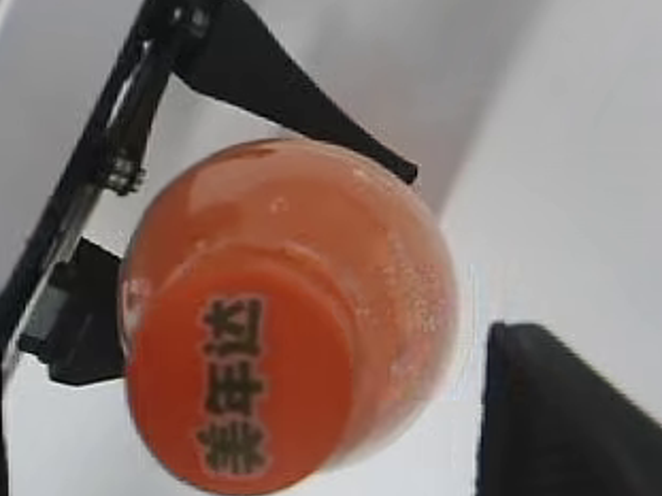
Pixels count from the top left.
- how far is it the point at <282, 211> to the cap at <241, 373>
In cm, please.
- ~4.0 centimetres
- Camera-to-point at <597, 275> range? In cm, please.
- ~35.4 centimetres
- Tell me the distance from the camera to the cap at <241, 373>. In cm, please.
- ~12.7 centimetres
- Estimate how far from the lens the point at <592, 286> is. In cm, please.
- ~35.5 centimetres
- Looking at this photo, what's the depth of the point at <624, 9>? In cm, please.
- ~34.3 centimetres
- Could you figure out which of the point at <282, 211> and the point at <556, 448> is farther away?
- the point at <282, 211>
